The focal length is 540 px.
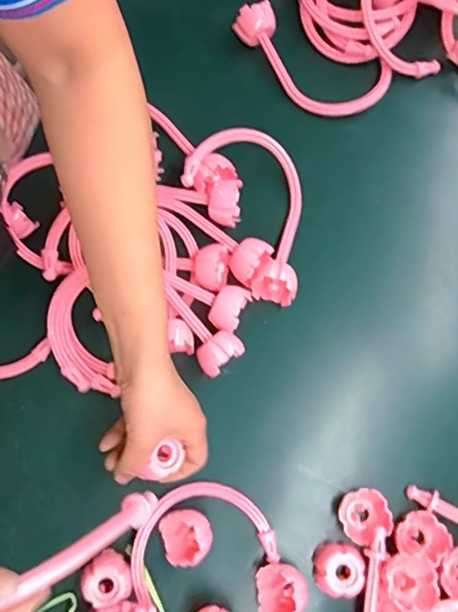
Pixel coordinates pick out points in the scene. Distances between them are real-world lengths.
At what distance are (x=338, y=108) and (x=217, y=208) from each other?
0.21 metres

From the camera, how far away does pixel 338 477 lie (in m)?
0.55

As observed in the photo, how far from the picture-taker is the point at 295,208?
610 millimetres

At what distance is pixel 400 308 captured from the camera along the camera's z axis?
610 mm

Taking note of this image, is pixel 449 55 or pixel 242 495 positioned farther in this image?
pixel 449 55

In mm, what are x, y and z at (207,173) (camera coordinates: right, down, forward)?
(-24, -145, 592)

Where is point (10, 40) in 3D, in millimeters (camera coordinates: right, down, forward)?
(-134, -162, 332)

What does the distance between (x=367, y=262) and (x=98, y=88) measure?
0.38m

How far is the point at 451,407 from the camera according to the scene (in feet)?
1.90

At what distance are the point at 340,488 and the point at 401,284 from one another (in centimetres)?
23.7

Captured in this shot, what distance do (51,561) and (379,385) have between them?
0.39 metres

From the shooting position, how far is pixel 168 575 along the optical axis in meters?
0.53

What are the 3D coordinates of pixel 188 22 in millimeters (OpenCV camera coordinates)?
(-59, -415, 798)

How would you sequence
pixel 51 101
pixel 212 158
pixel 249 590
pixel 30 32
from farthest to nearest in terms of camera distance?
pixel 212 158, pixel 249 590, pixel 51 101, pixel 30 32

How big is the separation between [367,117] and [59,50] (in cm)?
44.2

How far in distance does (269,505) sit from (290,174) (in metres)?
0.36

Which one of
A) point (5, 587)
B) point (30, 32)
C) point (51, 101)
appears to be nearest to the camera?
point (5, 587)

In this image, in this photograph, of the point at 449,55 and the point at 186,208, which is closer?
the point at 186,208

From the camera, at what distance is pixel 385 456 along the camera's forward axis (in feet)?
1.86

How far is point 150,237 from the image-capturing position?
1.303 ft

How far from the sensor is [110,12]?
345 mm

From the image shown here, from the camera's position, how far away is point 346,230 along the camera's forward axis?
63.9 cm

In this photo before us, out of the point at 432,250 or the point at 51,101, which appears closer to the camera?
the point at 51,101
